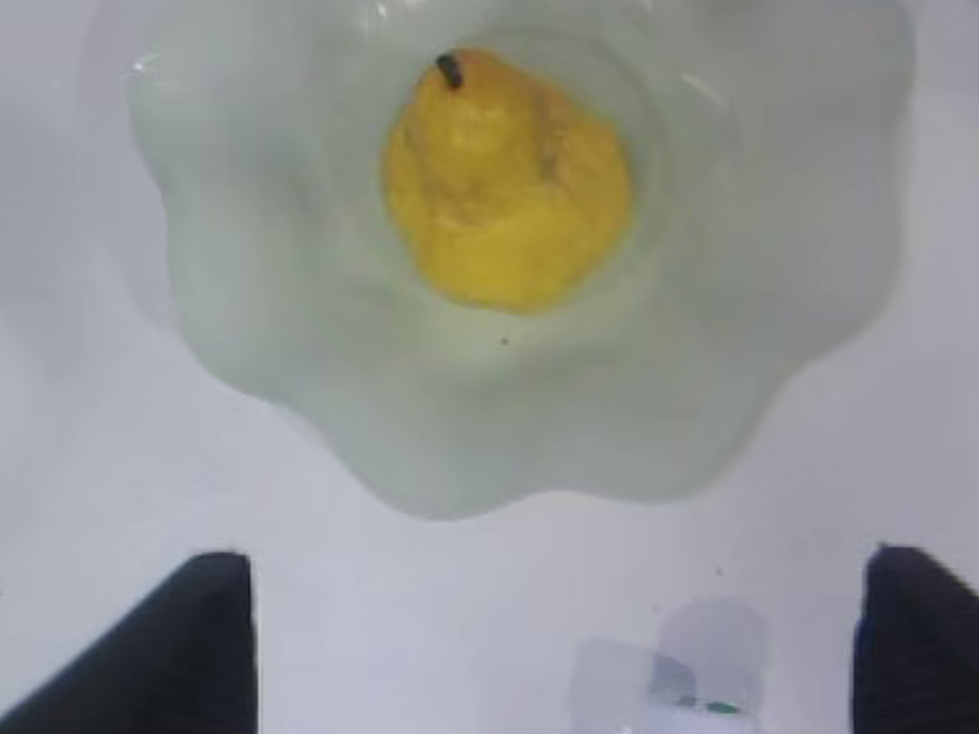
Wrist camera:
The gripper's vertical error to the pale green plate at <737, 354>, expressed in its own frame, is 0.066 metres down.
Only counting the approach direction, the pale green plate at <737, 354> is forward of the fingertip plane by 0.226 metres.
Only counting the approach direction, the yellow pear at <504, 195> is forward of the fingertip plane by 0.217 metres.
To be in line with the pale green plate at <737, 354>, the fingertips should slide 0.055 metres right.
